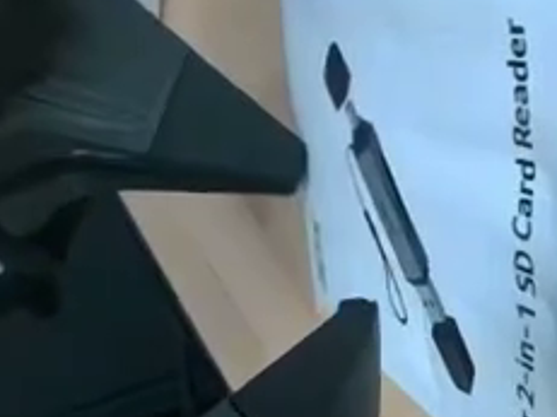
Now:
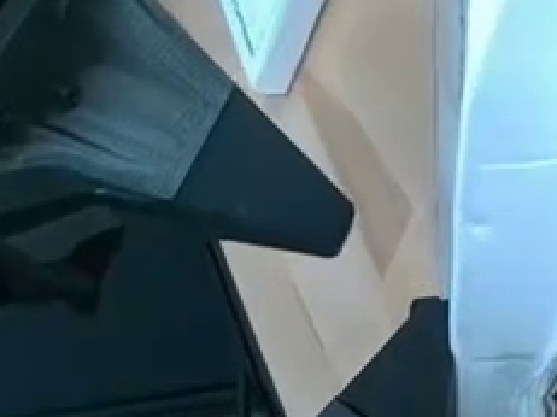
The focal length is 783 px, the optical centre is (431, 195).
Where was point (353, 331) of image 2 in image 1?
[253, 286]
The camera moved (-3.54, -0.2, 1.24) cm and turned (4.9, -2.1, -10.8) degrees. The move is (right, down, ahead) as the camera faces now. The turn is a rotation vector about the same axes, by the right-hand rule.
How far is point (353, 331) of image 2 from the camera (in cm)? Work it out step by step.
Match in image 1: (253, 286)
Lens distortion: small
Without the rotation = (253, 286) rotated by (-4.9, 2.1, 10.8) degrees = (261, 321)
Shift in x = 261 - 353 = -92 px
Pixels from centre = 261 - 431 = -170 px
Depth = (focal length * move right - pixels from centre * move ahead) / shift = (783 * (-3.54) - (-170) * 1.24) / (-92) = (-2771.82 - (-210.8)) / (-92) = -2561.02 / (-92) = 27.8 cm
